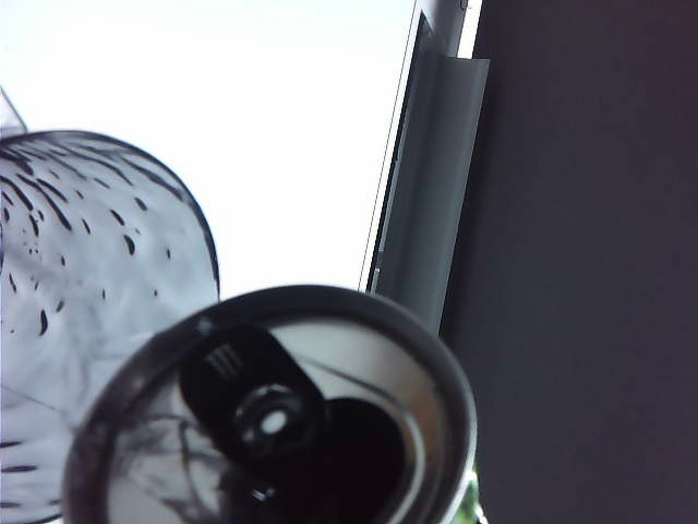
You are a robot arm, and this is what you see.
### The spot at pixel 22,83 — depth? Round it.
17 centimeters

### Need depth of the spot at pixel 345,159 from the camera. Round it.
39 centimeters

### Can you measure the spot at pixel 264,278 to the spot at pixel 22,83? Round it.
17 centimeters

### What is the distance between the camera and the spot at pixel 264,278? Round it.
31 centimeters

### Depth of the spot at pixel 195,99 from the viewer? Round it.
24 centimeters

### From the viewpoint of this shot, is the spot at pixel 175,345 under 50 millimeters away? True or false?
False

